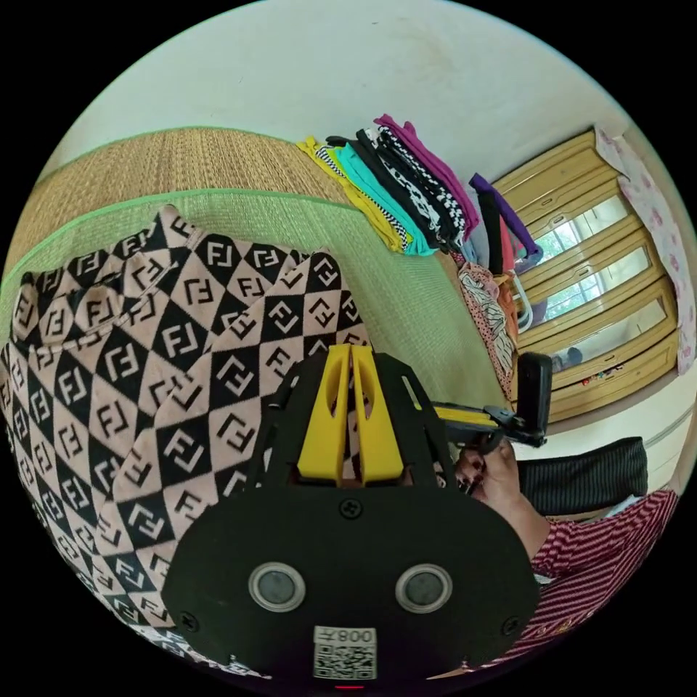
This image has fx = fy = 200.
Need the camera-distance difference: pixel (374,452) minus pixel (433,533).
2.9 cm.

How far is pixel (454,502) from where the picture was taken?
4.6 cm.

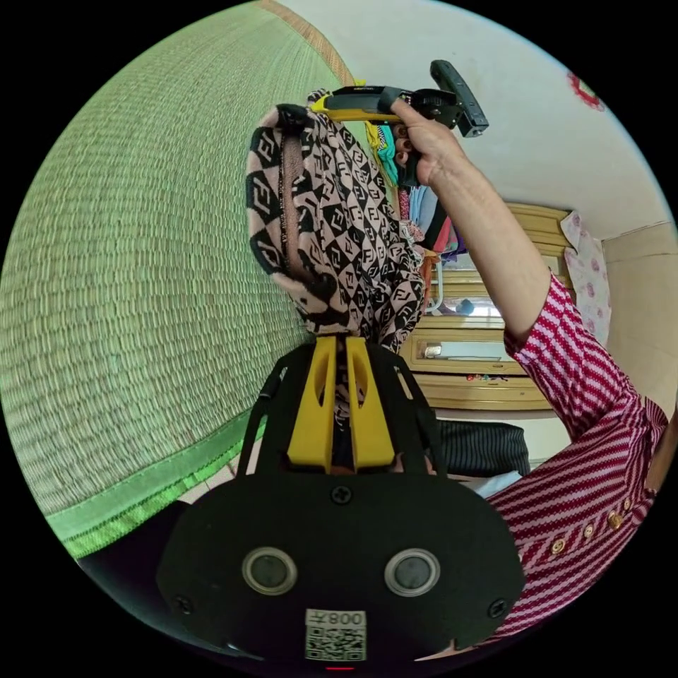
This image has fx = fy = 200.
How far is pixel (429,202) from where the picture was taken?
89.3 cm.

